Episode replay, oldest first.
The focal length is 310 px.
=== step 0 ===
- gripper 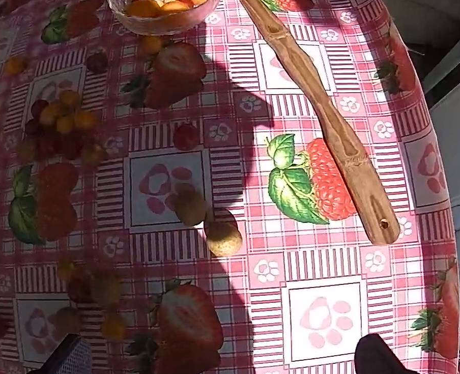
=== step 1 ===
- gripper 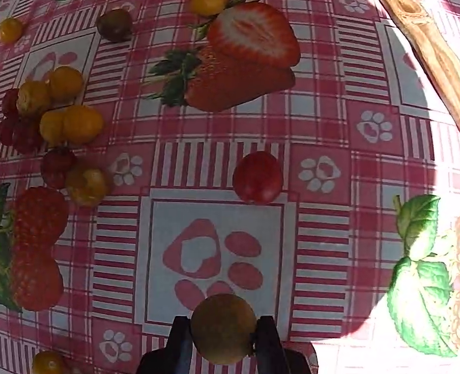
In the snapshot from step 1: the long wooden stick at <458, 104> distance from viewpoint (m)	0.14
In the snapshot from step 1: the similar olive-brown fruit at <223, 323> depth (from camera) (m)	0.10
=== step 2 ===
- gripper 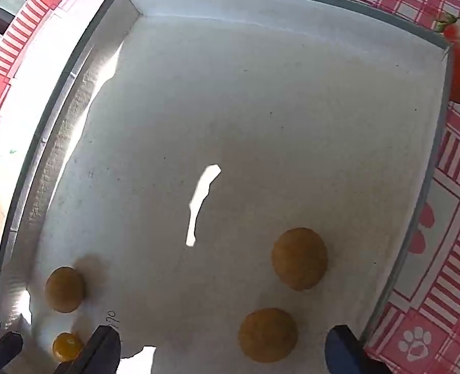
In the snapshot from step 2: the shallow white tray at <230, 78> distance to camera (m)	0.18
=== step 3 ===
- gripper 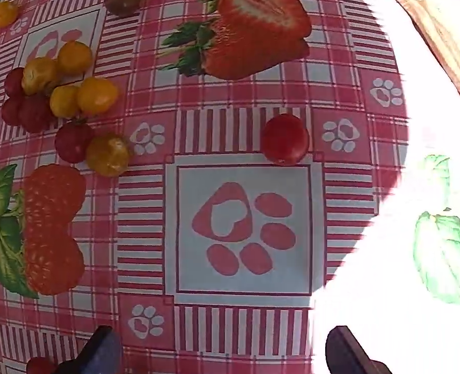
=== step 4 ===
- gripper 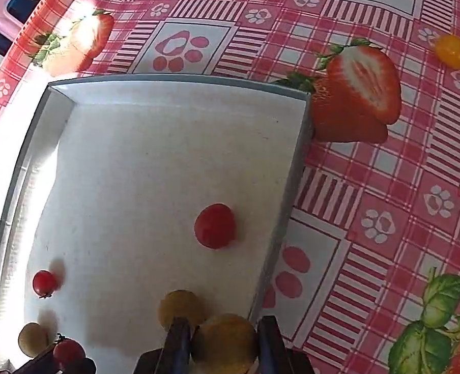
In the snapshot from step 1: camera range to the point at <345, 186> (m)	0.14
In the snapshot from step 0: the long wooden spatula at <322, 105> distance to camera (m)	0.28
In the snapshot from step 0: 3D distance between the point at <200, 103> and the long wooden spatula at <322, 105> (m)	0.11
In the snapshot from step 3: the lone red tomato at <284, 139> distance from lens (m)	0.14
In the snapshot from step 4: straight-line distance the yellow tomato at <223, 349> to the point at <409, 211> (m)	0.12
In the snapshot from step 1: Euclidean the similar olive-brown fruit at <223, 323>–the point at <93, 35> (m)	0.21
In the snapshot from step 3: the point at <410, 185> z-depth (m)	0.14
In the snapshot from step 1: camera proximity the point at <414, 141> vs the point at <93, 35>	point at <414, 141>
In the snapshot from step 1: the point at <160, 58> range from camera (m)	0.18
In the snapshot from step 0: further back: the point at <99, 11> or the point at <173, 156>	point at <99, 11>
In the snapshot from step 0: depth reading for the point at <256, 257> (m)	0.25
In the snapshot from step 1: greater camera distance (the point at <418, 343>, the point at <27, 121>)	point at <27, 121>
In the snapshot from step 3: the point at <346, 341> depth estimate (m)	0.09
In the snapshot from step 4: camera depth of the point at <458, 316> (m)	0.13
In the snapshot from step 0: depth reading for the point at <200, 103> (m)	0.29
